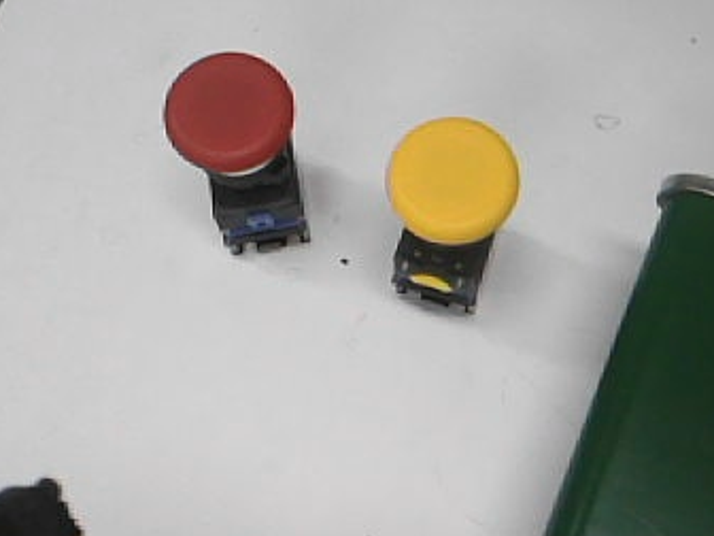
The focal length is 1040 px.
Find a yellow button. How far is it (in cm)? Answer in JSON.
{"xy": [451, 169], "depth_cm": 29.5}
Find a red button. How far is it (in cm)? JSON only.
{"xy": [230, 105], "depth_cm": 30.4}
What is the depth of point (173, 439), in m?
0.351
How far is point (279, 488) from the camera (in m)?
0.345
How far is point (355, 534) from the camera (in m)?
0.339
